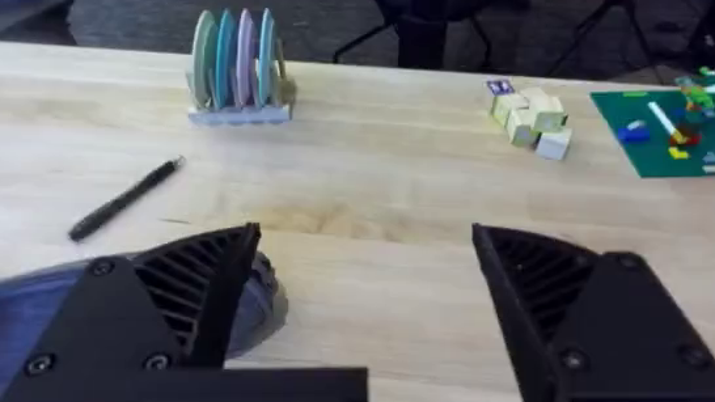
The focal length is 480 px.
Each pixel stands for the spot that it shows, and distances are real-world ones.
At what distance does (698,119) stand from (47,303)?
0.66m

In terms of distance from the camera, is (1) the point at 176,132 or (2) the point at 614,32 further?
(2) the point at 614,32

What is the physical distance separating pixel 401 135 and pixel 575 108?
0.784ft

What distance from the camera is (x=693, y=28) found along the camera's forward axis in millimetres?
2431

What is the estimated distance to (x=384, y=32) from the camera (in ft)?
7.96

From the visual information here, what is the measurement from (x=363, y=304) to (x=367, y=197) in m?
0.13

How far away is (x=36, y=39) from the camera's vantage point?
1.12 m

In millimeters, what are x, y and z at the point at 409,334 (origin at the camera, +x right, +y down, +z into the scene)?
(45, 115, 415)

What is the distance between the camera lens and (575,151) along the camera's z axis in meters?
0.57

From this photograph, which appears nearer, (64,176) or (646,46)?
(64,176)

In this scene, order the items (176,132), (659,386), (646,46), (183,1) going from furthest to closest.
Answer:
(183,1)
(646,46)
(176,132)
(659,386)

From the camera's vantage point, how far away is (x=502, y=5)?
8.672 feet

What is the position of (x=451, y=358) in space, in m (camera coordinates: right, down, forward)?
(0.078, 0.131, 0.401)

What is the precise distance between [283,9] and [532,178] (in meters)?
2.48

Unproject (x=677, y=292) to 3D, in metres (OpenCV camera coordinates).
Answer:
(0.294, 0.084, 0.439)

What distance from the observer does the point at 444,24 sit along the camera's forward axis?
1.49m

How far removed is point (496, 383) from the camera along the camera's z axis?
0.39 meters

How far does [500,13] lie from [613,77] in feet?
2.43

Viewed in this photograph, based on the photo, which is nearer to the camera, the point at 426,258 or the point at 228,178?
the point at 426,258

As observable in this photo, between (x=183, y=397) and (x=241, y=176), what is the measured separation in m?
0.46

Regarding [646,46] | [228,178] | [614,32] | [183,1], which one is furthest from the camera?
[183,1]

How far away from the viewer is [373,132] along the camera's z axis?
1.945 ft

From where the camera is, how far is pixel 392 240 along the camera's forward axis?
48.2cm
